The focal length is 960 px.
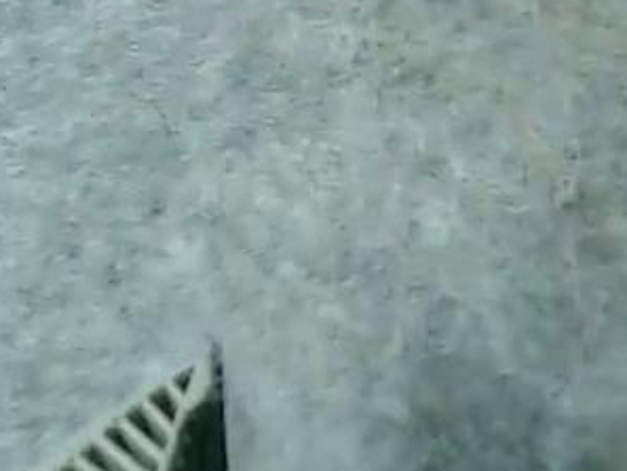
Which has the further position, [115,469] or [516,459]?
[516,459]

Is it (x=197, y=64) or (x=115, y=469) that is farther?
(x=197, y=64)

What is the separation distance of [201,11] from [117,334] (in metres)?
0.079

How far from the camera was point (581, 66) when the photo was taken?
0.224m

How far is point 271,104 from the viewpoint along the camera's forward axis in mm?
218

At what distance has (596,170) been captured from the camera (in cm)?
21.6

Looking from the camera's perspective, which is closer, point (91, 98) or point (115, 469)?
point (115, 469)

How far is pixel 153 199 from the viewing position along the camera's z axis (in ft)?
0.704

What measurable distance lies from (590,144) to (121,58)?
0.361 feet

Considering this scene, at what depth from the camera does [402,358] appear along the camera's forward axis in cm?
20.5

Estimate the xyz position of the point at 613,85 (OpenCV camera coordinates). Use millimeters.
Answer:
(69, -35, 222)

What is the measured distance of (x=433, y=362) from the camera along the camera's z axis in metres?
0.204

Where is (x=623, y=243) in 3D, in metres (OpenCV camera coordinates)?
(0.068, 0.002, 0.211)

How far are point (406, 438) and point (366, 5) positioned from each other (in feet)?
0.330

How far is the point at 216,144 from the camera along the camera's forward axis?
21.7cm

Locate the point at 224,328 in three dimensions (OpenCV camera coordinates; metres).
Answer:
(-0.019, 0.020, 0.206)

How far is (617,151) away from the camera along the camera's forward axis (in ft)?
0.712

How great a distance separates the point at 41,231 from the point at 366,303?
7.4 centimetres

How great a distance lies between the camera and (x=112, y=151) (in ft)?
0.714

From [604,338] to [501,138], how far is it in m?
0.050
